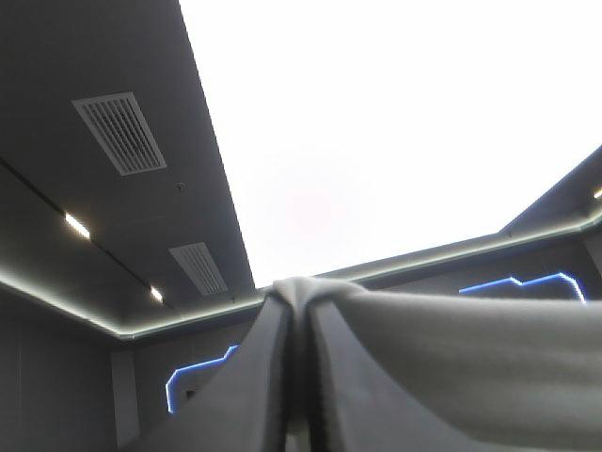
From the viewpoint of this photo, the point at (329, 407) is seven centimetres away.
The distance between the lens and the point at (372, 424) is six centimetres.
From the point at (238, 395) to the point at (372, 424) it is two centimetres.
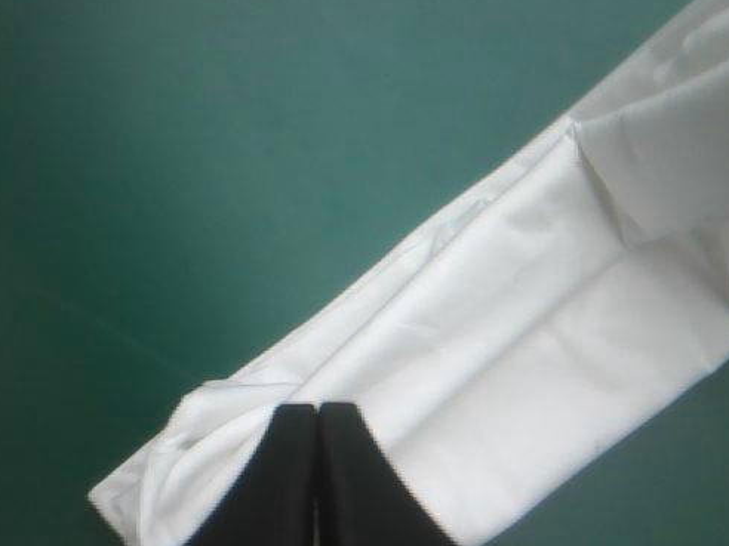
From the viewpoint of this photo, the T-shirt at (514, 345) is thirty-five centimetres away.
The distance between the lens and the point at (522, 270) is thirty-four centimetres.
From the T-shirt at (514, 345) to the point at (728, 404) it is ten centimetres.
